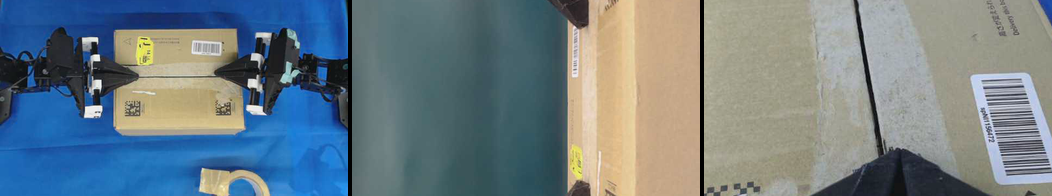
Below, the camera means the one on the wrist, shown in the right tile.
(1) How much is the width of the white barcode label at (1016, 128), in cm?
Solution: I'd estimate 2.6 centimeters.
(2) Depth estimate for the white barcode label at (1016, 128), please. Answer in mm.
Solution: Roughly 169 millimeters from the viewpoint.
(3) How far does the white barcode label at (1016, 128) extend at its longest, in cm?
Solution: Roughly 4.9 centimeters.
